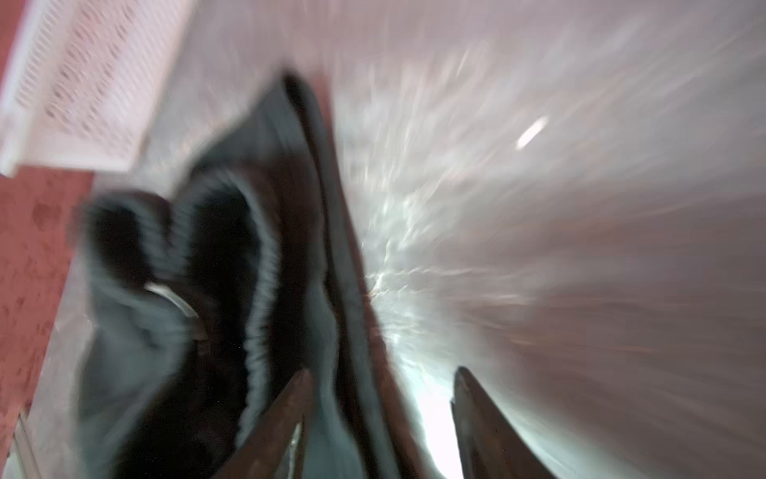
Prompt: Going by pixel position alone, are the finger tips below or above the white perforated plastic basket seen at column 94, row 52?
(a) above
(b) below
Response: b

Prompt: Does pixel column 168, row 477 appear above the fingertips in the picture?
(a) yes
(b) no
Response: b

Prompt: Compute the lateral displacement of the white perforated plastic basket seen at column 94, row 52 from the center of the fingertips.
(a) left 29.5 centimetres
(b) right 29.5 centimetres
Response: a

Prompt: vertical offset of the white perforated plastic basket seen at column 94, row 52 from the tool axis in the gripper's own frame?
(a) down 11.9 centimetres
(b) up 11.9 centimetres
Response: b

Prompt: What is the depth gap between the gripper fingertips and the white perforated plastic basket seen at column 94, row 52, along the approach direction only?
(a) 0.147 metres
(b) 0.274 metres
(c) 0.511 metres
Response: b

